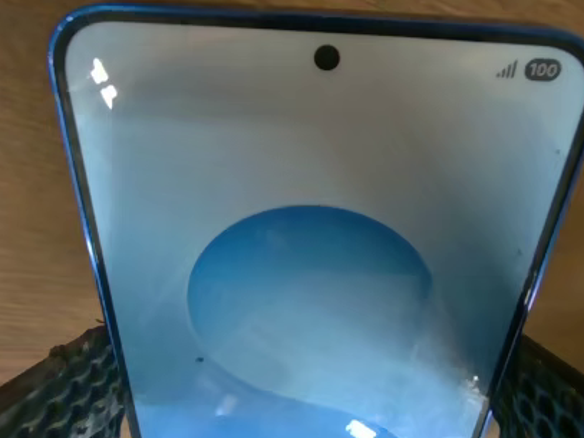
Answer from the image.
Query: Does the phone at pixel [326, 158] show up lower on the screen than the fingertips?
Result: no
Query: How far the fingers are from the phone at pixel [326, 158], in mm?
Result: 45
